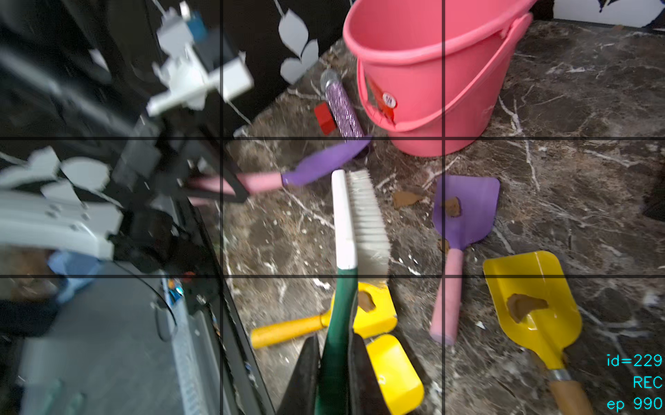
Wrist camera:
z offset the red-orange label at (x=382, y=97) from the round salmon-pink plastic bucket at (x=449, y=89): 5.2 cm
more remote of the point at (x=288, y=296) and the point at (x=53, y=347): The point at (x=53, y=347)
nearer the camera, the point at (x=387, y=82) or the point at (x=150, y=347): The point at (x=387, y=82)
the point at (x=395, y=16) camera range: 33.9 cm
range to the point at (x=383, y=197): 37.6 cm
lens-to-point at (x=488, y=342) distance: 24.9 cm
